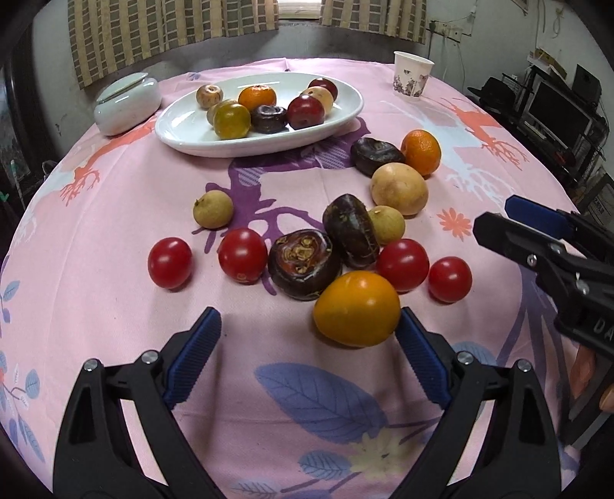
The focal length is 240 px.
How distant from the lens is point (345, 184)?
18.8 cm

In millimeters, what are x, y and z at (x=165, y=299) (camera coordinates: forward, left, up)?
(128, 90, -36)

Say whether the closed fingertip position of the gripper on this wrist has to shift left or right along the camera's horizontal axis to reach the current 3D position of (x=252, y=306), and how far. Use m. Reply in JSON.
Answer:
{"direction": "left", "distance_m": 0.031}

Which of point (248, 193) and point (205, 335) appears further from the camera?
point (248, 193)

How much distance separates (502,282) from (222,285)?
20.5 cm

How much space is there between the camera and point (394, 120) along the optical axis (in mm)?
273

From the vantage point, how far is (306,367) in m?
0.110

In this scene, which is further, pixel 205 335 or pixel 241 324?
pixel 241 324

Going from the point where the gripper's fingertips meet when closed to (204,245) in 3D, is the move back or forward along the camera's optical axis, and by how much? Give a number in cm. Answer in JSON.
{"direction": "forward", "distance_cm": 2.1}

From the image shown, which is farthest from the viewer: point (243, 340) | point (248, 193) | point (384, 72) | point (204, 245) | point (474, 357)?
point (384, 72)

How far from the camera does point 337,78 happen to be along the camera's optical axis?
367mm

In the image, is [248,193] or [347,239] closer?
[347,239]

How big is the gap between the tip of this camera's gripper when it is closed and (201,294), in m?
0.065

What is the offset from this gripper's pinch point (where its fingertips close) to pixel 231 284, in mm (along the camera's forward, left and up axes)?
(6, 46, 10)

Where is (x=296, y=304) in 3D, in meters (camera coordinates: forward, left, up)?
(0.131, 0.006, -0.034)

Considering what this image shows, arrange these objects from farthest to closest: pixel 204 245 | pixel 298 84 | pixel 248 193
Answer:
pixel 298 84, pixel 248 193, pixel 204 245

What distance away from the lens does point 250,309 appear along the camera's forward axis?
5.05 inches

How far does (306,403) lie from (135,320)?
0.381 feet

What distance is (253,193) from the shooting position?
17.9 cm

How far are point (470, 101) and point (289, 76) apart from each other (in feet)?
1.316

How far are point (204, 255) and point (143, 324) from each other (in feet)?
0.209

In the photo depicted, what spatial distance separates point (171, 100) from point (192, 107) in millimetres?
129

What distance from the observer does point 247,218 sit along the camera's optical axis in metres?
0.166

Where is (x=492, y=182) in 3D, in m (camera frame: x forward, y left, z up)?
(0.203, -0.214, 0.071)

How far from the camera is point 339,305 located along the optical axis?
101 mm

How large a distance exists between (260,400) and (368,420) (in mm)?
56

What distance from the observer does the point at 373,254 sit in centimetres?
12.2
